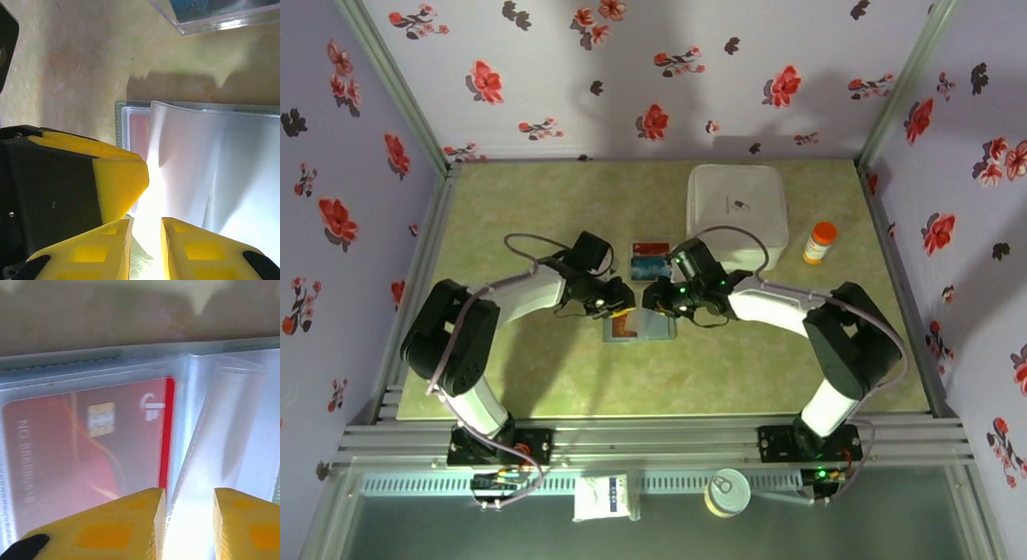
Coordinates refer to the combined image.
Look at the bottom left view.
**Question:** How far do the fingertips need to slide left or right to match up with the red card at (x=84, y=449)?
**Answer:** 3.3 cm to the left

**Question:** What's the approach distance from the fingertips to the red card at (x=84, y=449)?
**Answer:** 0.9 cm

